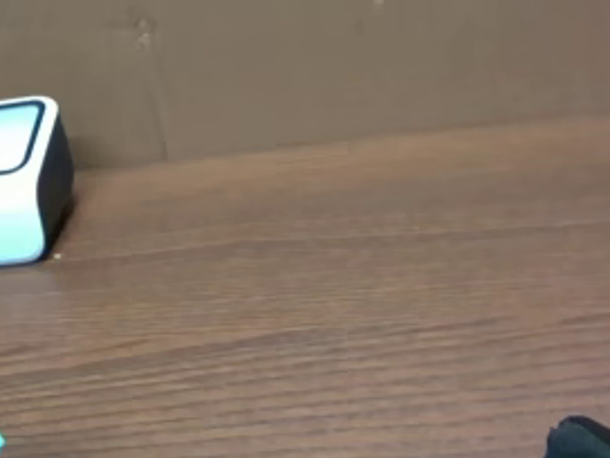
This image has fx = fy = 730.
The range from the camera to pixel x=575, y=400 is 0.350 m.
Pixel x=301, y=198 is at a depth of 0.549 m.
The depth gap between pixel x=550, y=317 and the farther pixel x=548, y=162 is 0.146 m.
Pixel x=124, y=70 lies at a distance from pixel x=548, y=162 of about 0.342 m.
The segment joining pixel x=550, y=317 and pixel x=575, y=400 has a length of 0.060 m.
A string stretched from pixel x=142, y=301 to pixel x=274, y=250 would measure 0.095 m.
